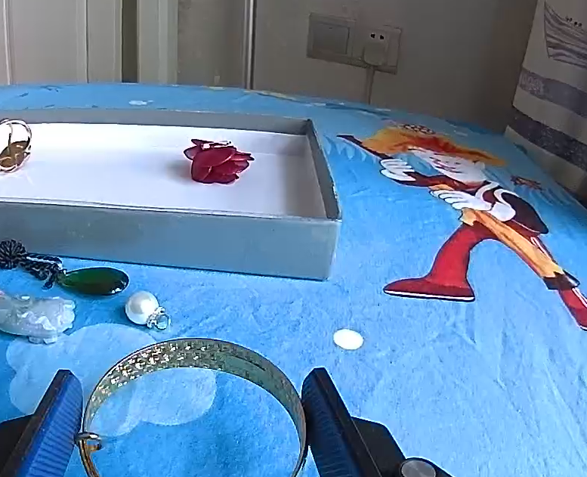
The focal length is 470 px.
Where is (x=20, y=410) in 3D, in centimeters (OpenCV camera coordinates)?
(-9.1, 5.9, 13.1)

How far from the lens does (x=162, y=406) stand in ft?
0.480

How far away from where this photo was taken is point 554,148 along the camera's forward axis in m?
0.520

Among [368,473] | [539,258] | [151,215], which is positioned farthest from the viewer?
[539,258]

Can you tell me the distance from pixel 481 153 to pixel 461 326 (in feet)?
1.085

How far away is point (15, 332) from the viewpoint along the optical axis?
0.155 m

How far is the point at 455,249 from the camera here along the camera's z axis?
274 millimetres

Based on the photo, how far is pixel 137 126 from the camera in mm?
345

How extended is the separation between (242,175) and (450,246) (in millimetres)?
146

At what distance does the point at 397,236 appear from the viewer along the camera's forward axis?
276 mm

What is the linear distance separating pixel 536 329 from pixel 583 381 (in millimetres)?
39

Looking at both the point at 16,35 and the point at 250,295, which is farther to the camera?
the point at 16,35

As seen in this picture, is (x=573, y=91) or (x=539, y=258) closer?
(x=539, y=258)

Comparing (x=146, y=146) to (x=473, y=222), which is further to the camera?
(x=146, y=146)

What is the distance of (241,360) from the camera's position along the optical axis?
0.431 ft

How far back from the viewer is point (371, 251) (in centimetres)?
25.6

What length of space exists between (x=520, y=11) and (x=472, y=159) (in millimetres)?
498

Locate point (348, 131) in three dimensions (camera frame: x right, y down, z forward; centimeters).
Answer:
(5.8, -10.7, 46.2)

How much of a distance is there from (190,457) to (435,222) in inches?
8.95

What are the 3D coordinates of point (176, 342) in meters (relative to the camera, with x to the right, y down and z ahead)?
(-0.033, 0.030, 0.130)

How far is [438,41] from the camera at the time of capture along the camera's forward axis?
78.8 cm

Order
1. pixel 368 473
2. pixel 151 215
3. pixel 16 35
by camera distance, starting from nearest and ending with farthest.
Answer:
pixel 368 473, pixel 151 215, pixel 16 35

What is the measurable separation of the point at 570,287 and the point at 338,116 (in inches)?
13.07
